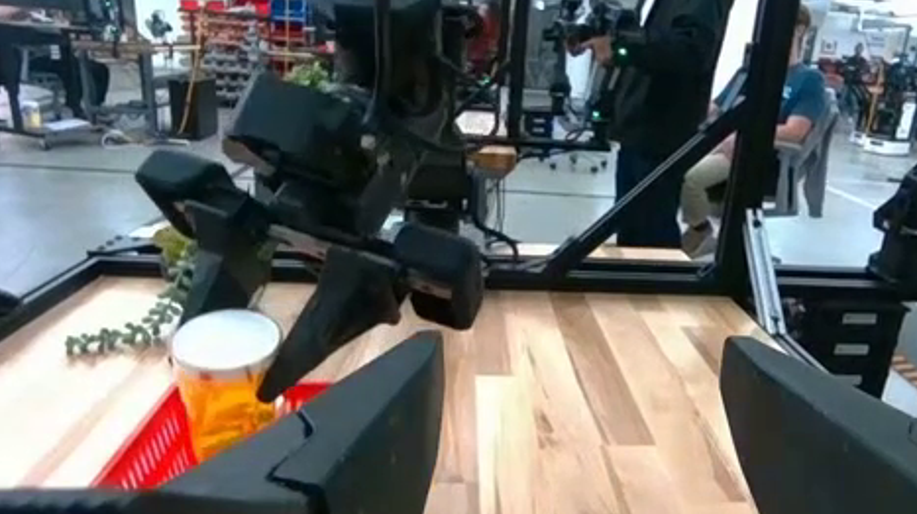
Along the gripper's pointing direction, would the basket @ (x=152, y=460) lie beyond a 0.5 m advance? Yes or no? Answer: no
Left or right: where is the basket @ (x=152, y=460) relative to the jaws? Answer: Confirmed: left.
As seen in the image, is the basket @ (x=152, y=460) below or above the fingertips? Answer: The basket @ (x=152, y=460) appears below the fingertips in the image.
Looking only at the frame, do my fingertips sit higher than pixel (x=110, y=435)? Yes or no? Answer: Yes.
